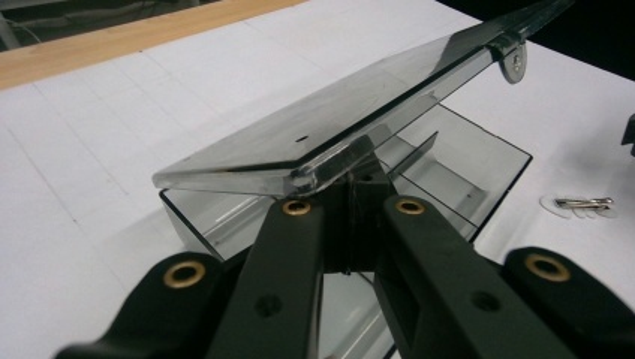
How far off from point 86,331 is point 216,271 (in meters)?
0.135

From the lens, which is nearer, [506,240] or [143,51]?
[506,240]

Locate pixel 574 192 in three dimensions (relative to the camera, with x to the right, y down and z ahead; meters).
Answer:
(0.201, 0.010, 0.251)

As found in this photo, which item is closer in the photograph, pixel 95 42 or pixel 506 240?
pixel 506 240

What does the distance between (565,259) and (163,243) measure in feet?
0.595

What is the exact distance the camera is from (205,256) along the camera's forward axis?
0.218 feet

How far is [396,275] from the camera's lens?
7.8 centimetres

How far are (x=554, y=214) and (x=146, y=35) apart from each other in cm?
43.1

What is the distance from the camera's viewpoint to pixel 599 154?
0.284m

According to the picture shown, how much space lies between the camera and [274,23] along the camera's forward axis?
1.243 feet

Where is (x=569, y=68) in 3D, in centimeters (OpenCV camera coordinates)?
(30.8, -13.5, 39.0)

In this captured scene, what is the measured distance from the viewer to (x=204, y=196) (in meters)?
0.203

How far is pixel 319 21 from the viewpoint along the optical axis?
1.303 feet

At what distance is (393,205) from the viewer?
80 millimetres

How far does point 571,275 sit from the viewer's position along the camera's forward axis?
0.194ft

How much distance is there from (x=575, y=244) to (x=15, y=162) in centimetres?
37.2

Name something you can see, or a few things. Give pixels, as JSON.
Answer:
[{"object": "lid", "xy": [330, 127]}]

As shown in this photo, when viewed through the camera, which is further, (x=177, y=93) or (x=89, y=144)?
(x=177, y=93)
